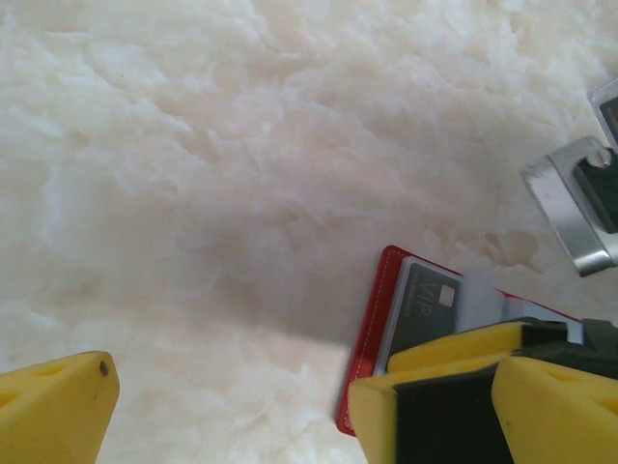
<question>Between pixel (76, 439) and pixel (284, 69), how much farther out is the latter? (in inches) Return JSON.</question>
<answer>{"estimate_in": 6.4}</answer>
<question>Which sits in front relative to the camera, pixel (106, 98) or pixel (611, 356)? Return JSON.</question>
<answer>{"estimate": "pixel (611, 356)"}</answer>
<question>So how far away from us is the dark credit card at (430, 305) in this picture? (in inches) Return JSON.</question>
<answer>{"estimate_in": 8.3}</answer>
